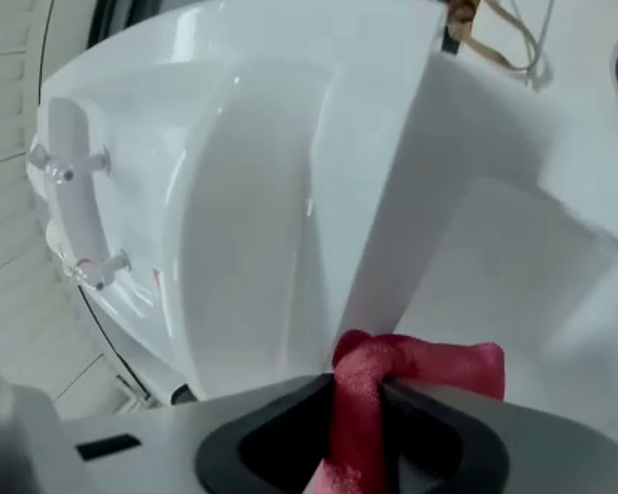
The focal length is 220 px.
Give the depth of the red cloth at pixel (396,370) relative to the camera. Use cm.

8.7 cm

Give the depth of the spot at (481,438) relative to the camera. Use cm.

3.5 cm

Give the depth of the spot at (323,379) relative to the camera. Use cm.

8.7 cm

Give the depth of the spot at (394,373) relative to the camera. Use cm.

8.6 cm

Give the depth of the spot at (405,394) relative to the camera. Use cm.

6.6 cm

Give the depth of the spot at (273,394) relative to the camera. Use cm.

7.2 cm

